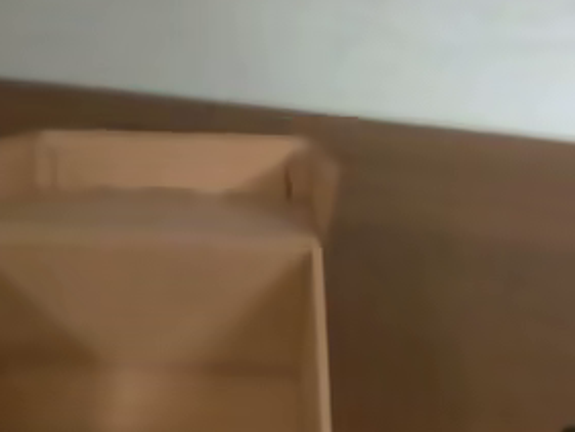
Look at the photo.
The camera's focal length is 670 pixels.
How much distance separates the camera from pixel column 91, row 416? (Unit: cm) Estimated at 36.3 centimeters.
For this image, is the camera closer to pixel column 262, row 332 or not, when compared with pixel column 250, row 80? yep
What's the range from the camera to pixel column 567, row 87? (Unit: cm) The depth is 56.8 centimeters.
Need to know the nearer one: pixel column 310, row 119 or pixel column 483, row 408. Pixel column 483, row 408.
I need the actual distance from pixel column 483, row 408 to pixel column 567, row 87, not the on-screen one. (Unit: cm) Just about 31.0 centimeters.
